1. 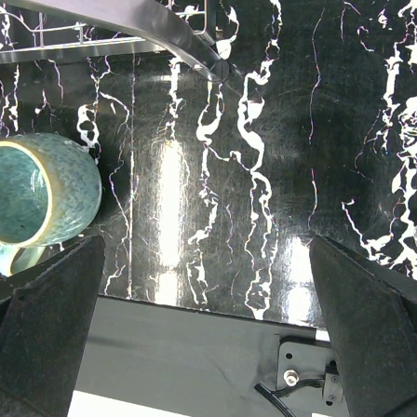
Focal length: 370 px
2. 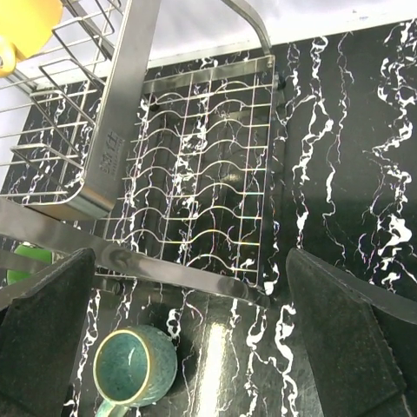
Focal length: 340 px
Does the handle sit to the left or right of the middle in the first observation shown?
left
